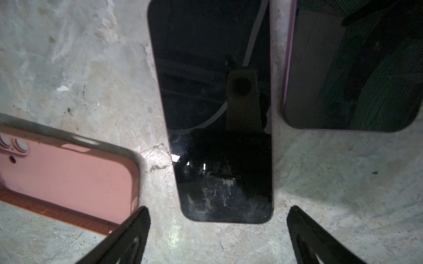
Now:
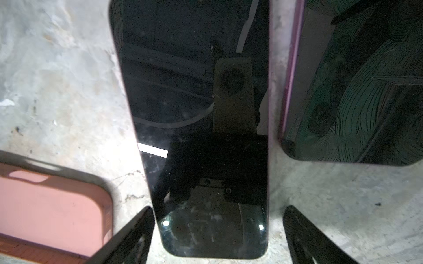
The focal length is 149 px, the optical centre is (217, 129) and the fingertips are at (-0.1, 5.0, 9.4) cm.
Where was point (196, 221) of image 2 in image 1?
[210, 186]
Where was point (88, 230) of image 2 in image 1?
[119, 198]
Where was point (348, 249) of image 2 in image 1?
[350, 217]
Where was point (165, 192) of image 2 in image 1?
[184, 162]
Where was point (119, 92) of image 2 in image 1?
[150, 76]
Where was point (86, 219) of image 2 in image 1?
[117, 188]
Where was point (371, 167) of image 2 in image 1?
[366, 137]
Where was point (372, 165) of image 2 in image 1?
[365, 134]
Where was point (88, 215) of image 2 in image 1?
[120, 183]
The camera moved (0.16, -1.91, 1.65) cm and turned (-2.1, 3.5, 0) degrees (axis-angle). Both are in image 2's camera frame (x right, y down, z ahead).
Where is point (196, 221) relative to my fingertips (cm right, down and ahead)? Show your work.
In image 1: (210, 186)
Lens distortion: small
Corrected for the turn = (210, 186) rotated by (2.1, -3.5, 0) degrees = (201, 180)
Shift in y = 180 - 221 = -41 px
Pixels from centre = 180 - 129 = 51 px
Depth = (focal length * move down - pixels from centre * move ahead) / shift = (149 * (-1.91) - 51 * 1.65) / (-41) = (-284.59 - 84.15) / (-41) = -368.74 / (-41) = 9.0 cm
Right of the camera ≈ -1.3 cm
Down from the camera ≈ 5.2 cm
Offset = (right, down, depth) - fingertips = (-1.3, 5.2, 9.0) - (-0.1, 5.0, 9.4) = (-1.2, 0.2, -0.4) cm
Between the fingers? yes
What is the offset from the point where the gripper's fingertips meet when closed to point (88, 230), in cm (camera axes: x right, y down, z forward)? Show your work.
In image 1: (119, 198)
Lens distortion: small
Corrected for the turn = (119, 198) rotated by (2.1, -3.5, 0) degrees = (107, 194)
Shift in y = 194 - 230 = -36 px
Pixels from centre = 194 - 129 = 65 px
Depth = (focal length * move down - pixels from centre * move ahead) / shift = (149 * (-1.91) - 65 * 1.65) / (-36) = (-284.59 - 107.25) / (-36) = -391.84 / (-36) = 10.9 cm
Right of the camera ≈ -9.5 cm
Down from the camera ≈ 6.9 cm
Offset = (right, down, depth) - fingertips = (-9.5, 6.9, 10.9) - (-0.1, 5.0, 9.4) = (-9.4, 1.9, 1.5) cm
Between the fingers? no
